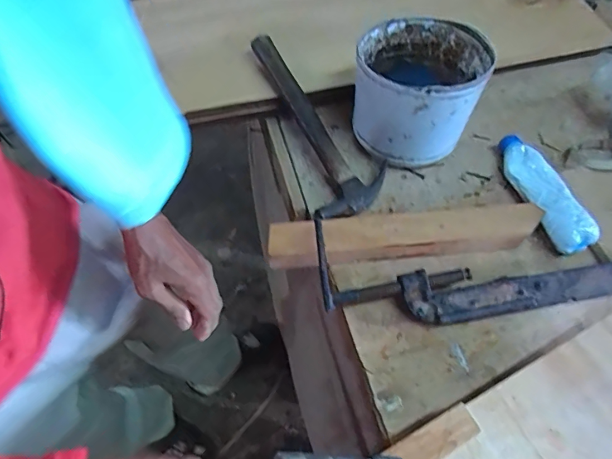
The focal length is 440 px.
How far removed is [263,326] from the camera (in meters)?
1.403

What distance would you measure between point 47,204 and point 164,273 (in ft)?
0.635

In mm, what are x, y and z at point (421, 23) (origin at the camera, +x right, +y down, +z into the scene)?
(162, -290, 621)

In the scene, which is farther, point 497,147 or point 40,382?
point 497,147

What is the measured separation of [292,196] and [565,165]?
408 mm

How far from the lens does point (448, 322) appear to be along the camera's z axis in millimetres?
519

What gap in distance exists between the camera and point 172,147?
0.221 metres

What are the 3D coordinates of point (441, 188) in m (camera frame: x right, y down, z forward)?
(0.199, -0.061, 0.647)

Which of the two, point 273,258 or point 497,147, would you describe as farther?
point 497,147

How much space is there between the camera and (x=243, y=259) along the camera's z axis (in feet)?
4.790

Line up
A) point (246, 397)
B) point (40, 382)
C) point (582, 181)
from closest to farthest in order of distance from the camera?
1. point (40, 382)
2. point (582, 181)
3. point (246, 397)

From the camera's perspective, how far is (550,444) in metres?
0.427

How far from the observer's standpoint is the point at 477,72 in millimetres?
604

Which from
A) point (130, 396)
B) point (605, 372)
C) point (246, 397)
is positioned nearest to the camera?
point (605, 372)

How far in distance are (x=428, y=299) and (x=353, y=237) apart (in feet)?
0.378

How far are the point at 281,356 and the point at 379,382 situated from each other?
0.898 m

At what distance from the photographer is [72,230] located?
0.555 metres

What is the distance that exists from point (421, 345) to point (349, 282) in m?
0.116

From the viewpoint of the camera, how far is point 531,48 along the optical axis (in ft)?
2.734

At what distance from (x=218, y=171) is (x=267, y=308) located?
54.8cm

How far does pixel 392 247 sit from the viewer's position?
55.8cm

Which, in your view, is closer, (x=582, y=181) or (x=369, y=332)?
(x=369, y=332)

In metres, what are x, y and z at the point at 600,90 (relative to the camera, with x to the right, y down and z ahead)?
(0.460, -0.218, 0.690)
